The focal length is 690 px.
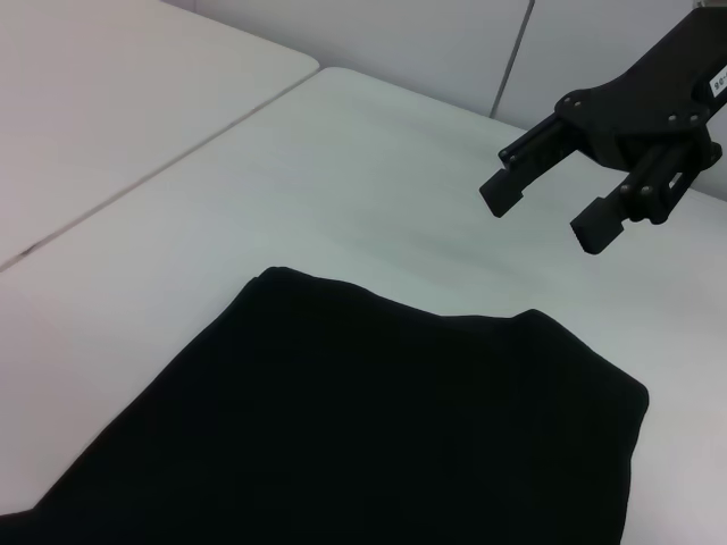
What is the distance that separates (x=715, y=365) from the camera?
0.494 m

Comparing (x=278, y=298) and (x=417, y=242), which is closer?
(x=278, y=298)

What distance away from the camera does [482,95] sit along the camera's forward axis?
795 mm

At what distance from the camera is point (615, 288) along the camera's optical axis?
548mm

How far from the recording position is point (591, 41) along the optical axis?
2.395 feet

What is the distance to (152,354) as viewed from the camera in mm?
385

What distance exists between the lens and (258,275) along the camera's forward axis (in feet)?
1.520

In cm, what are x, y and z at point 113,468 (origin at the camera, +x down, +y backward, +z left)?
(8.7, -31.7, 11.0)

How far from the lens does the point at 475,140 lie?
2.394ft

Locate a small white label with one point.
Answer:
[718, 80]

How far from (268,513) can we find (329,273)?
204 millimetres

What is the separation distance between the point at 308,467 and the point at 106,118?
15.18 inches

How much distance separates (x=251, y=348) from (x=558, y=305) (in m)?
0.240

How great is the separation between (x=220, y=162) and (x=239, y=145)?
0.038 meters

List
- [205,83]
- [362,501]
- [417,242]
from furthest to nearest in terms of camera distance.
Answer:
[205,83]
[417,242]
[362,501]

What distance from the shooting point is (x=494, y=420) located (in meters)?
0.388

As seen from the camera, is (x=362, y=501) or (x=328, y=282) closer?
(x=362, y=501)

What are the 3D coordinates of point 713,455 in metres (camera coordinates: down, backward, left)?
(0.107, -0.417, -0.214)
